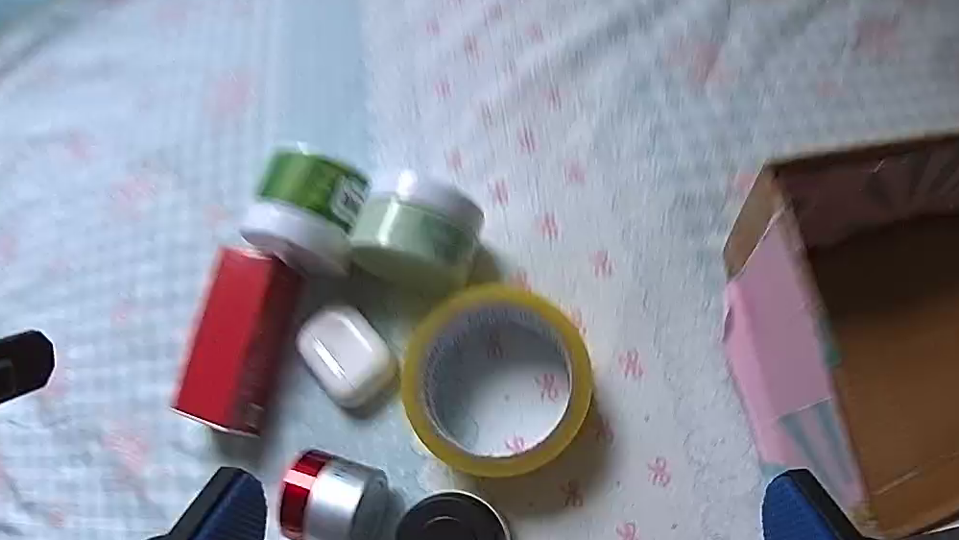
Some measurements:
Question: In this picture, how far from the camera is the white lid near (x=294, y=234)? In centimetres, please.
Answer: About 30.0 cm from the camera.

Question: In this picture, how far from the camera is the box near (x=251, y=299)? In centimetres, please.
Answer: About 31.0 cm from the camera.

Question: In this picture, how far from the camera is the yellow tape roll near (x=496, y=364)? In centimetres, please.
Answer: About 32.9 cm from the camera.

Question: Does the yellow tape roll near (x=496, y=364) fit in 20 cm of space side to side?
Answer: yes

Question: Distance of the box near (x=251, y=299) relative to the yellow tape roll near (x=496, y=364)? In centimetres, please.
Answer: Just about 14.5 cm.

